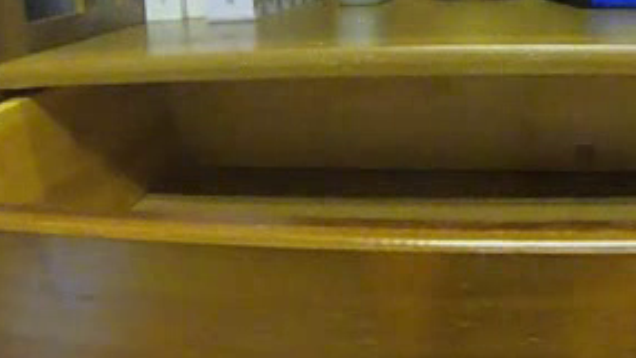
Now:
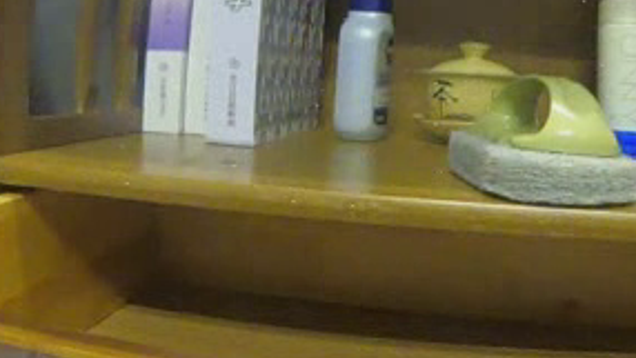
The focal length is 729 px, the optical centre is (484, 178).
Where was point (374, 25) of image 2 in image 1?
out of view
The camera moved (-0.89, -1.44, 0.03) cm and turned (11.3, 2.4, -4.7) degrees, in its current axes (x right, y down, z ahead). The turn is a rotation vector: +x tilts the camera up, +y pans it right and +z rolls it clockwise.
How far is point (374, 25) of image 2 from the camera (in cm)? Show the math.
Same point in image 1: out of view, so can't triangulate
Depth ≈ 49.3 cm
